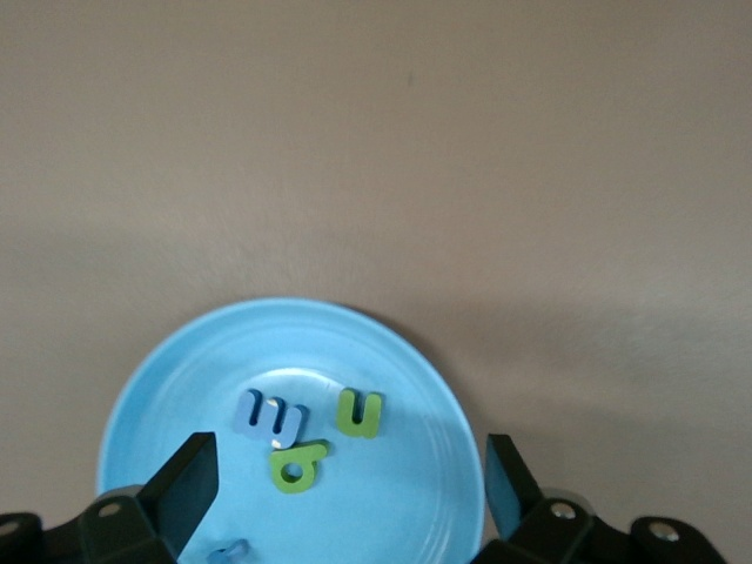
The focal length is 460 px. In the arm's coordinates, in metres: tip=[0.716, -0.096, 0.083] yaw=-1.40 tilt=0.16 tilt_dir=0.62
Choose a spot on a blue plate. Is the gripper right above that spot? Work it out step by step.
Blue plate: at (165, 388)
Going straight down, the gripper lands at: (370, 413)
Gap right in the picture ≈ -0.110 m
Gap up in the picture ≈ 0.014 m
Picture right, in the arm's axes = (cos(yaw), sin(yaw)) = (cos(-1.40), sin(-1.40)) = (0.170, -0.985)
Picture up, in the arm's axes = (-sin(yaw), cos(yaw)) = (0.985, 0.170)
Move = gap right * picture right + gap up * picture up = -0.110 * (0.170, -0.985) + 0.014 * (0.985, 0.170) = (-0.005, 0.111) m
New position = tip + move = (0.716, -0.096) + (-0.005, 0.111) = (0.711, 0.015) m
Distance to move = sqrt((-0.005)^2 + 0.111^2) = 0.111 m
Lined up (within 0.02 m)? 0.111 >= 0.02, so no
